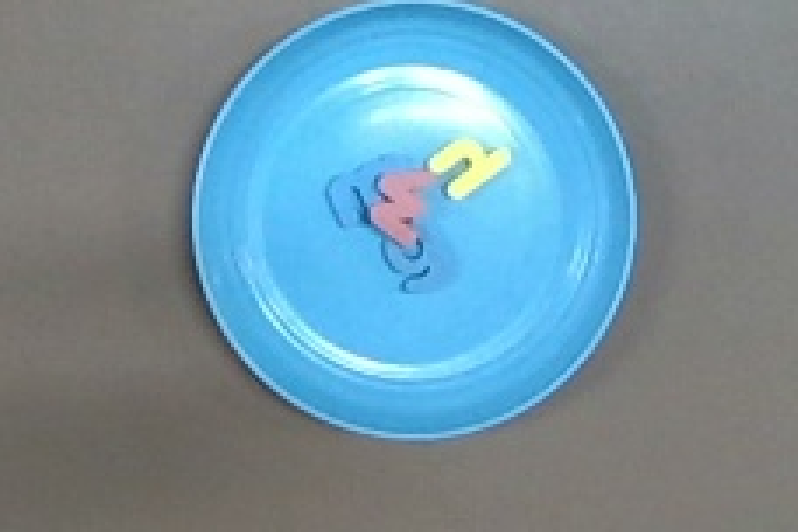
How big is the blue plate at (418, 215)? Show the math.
True size ≈ 19.8 cm
Edge pixels: (194, 218), (635, 218)
Apparent size = 635 - 194 = 441 px
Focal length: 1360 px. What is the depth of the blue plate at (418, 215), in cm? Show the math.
Depth = focal length * true size / apparent size = 1360 * 19.8 / 441 = 61.1 cm
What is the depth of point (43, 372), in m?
0.63
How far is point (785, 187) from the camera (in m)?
0.62
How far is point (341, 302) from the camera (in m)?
0.62
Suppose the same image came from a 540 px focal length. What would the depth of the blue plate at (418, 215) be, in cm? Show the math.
Depth = focal length * true size / apparent size = 540 * 19.8 / 441 = 24.2 cm
